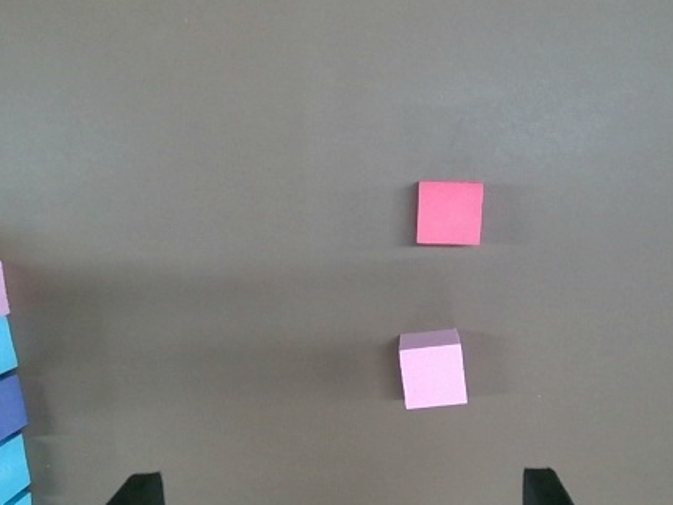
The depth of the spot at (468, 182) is 61.4 centimeters.
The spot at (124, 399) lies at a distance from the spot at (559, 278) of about 49.4 centimeters.
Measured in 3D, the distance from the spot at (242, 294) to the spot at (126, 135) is 20.7 centimeters.
